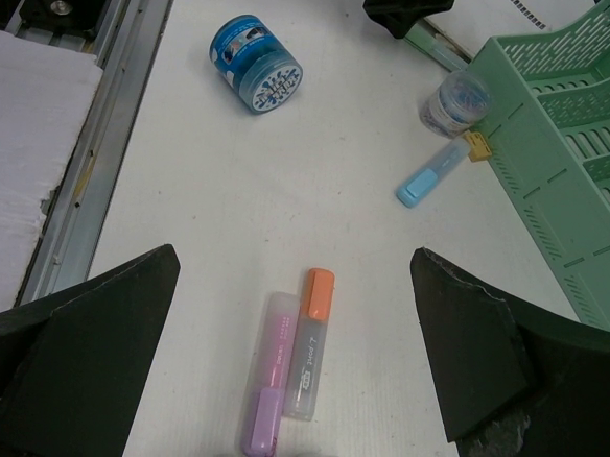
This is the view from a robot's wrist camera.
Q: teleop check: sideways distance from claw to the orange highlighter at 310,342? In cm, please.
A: 0.6 centimeters to the right
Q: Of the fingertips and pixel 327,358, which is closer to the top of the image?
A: the fingertips
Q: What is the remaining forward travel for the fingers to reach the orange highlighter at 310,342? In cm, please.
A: 4.1 centimeters
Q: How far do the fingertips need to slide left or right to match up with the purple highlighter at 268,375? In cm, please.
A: 2.5 centimeters to the left
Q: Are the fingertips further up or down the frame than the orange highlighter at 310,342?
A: up
